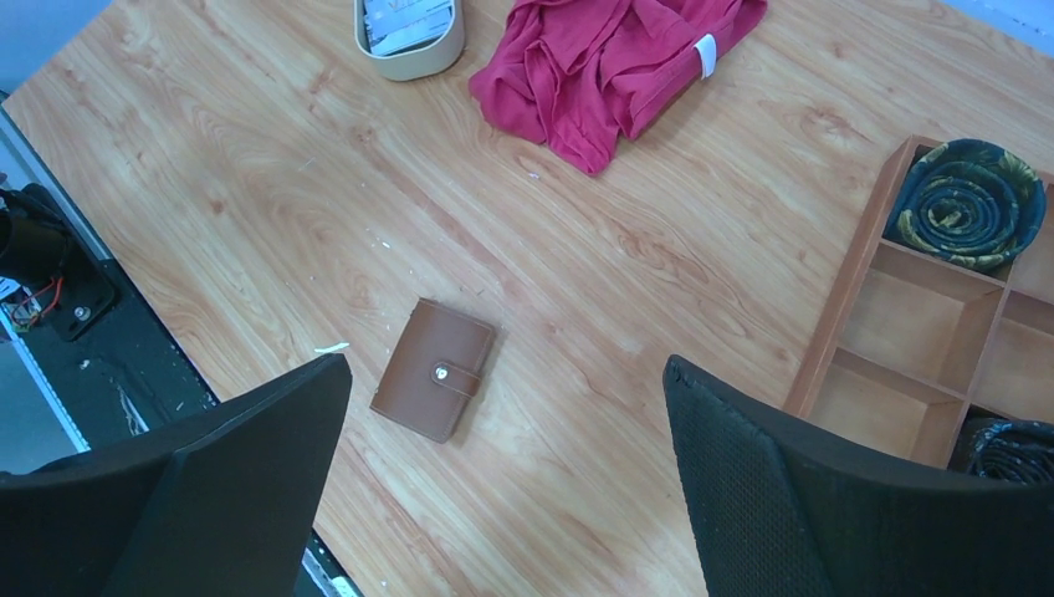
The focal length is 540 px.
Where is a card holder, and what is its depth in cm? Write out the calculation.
Location: (433, 373)
Endpoints: (410, 428), (461, 313)
Apparent span = sqrt((461 - 410)^2 + (428 - 313)^2) = 126 px
Physical span ≈ 10.2 cm
Distance = focal length * physical span / apparent span = 540 * 10.2 / 126 = 43.7 cm
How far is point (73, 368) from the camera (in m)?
0.529
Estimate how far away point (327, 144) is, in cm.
54.6
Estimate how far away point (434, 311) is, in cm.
45.7
